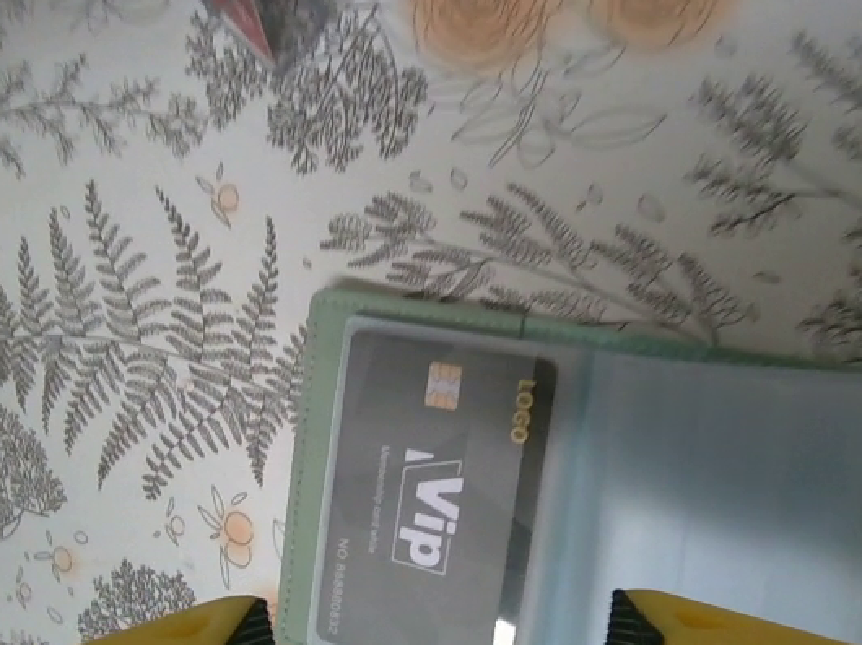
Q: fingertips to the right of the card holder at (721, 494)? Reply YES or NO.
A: NO.
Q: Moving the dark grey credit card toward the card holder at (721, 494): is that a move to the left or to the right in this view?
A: Right.
